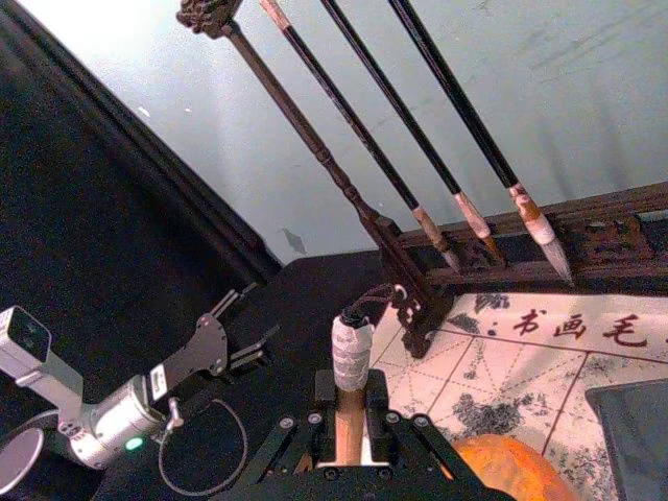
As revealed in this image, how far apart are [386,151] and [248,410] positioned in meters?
0.39

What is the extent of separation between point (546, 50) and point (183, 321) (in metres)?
0.85

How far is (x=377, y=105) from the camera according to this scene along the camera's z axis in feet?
1.45

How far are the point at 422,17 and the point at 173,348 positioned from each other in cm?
82.2

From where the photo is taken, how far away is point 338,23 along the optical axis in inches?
9.32

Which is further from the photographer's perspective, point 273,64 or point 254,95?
point 254,95

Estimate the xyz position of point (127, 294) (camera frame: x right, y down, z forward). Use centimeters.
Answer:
(-43.5, 9.4, 87.3)

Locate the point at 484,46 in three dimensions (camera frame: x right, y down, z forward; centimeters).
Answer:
(12.2, -16.3, 32.5)

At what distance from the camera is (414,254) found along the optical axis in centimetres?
37.7

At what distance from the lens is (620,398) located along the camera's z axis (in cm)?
17.8

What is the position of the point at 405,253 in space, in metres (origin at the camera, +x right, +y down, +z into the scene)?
(0.067, 0.002, 0.371)

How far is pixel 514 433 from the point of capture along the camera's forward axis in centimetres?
27.0

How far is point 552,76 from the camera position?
30.9 cm

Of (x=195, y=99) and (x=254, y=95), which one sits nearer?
(x=254, y=95)

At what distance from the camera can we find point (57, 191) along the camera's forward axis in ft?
2.71

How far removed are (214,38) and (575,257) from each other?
313 mm

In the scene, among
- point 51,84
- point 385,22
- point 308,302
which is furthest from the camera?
point 51,84

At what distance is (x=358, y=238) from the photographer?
682 mm

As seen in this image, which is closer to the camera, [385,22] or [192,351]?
[385,22]

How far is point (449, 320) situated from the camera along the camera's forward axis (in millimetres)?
404

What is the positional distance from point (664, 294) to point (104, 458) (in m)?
0.48

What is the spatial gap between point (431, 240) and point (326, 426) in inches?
8.16

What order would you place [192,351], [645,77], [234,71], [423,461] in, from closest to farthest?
1. [423,461]
2. [645,77]
3. [192,351]
4. [234,71]
